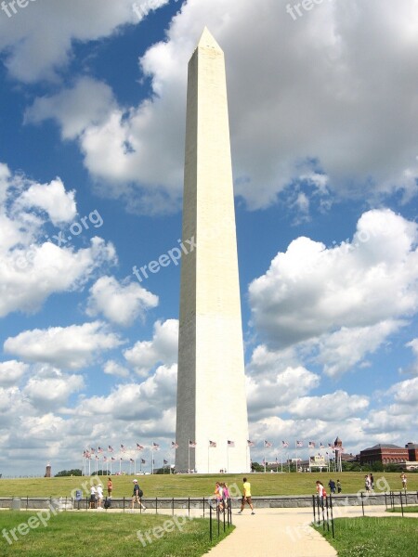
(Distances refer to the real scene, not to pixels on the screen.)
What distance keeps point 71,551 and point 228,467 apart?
45.2 metres

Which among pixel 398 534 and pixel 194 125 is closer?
pixel 398 534

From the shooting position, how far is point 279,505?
3388 centimetres

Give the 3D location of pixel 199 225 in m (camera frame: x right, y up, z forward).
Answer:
(-1.01, 5.55, 65.06)

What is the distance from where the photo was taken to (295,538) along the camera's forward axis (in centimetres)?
1947

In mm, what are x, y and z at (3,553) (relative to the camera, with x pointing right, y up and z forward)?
(-5561, -7444, 16938)

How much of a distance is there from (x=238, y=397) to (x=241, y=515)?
110ft

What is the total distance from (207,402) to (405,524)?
39360 millimetres

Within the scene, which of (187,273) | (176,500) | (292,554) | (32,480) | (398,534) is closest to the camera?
(292,554)

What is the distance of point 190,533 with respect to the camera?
20641 mm

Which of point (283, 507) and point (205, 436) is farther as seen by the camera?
point (205, 436)

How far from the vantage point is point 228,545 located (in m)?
18.2

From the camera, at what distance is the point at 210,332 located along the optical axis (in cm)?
6262

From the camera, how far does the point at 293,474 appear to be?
5472cm

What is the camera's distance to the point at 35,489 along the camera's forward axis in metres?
46.4

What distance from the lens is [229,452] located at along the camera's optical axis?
60750 millimetres

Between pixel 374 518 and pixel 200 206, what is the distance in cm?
4490

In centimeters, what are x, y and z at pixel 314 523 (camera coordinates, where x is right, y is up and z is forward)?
(404, -939, 2403)

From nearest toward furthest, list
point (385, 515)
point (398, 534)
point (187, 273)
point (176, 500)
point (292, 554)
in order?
1. point (292, 554)
2. point (398, 534)
3. point (385, 515)
4. point (176, 500)
5. point (187, 273)

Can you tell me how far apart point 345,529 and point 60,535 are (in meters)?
9.46

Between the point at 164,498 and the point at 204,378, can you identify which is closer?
the point at 164,498

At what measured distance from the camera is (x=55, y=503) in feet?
107

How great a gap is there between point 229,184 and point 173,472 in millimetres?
31520
